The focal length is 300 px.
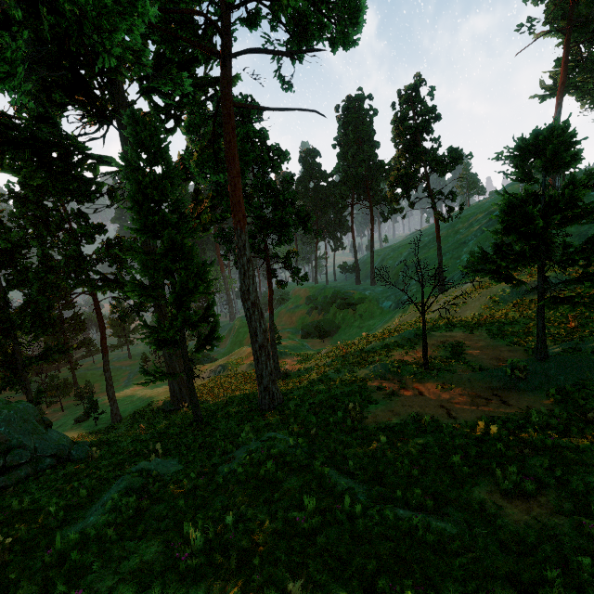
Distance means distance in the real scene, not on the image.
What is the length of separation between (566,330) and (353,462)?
14.2 m

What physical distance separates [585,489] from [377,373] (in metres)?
9.46

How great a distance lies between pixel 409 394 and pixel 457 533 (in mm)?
7922

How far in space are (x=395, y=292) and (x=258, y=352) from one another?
4264 centimetres

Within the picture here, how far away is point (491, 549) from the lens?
5.02 metres

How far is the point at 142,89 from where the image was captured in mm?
25031

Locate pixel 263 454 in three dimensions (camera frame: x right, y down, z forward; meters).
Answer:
(-0.94, 4.35, 8.20)

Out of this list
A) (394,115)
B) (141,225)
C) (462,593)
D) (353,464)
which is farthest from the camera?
(394,115)

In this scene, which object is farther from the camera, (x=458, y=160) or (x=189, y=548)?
(x=458, y=160)

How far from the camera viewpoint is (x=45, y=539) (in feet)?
23.5

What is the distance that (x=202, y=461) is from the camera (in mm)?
10445

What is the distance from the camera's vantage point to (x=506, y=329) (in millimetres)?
16984

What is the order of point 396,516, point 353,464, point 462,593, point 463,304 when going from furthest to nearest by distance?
point 463,304 → point 353,464 → point 396,516 → point 462,593

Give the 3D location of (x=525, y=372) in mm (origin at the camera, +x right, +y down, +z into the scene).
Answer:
(8889, 2939, 11539)

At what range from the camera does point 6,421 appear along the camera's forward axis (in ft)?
46.0

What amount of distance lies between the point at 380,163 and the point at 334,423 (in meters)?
51.6

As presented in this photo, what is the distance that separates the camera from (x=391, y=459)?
8.41 metres

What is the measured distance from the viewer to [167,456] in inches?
484

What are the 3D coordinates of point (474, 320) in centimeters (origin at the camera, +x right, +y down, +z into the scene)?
(1189, 158, 1988)

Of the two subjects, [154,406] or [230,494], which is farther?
[154,406]

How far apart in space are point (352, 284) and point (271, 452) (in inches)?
2383

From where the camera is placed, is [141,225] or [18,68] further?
[141,225]

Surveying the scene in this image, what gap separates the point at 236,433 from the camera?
12766 millimetres
